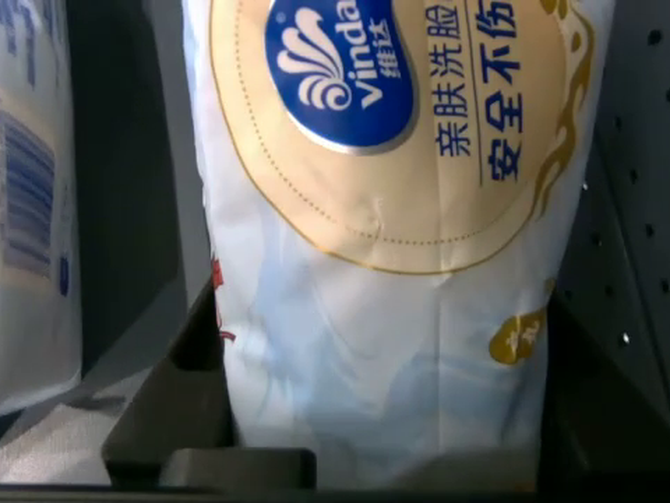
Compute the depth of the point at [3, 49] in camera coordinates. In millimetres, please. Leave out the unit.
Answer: 84
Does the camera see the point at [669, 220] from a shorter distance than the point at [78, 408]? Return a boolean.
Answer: false
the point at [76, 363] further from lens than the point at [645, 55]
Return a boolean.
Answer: false
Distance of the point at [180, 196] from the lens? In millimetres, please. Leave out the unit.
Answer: 186
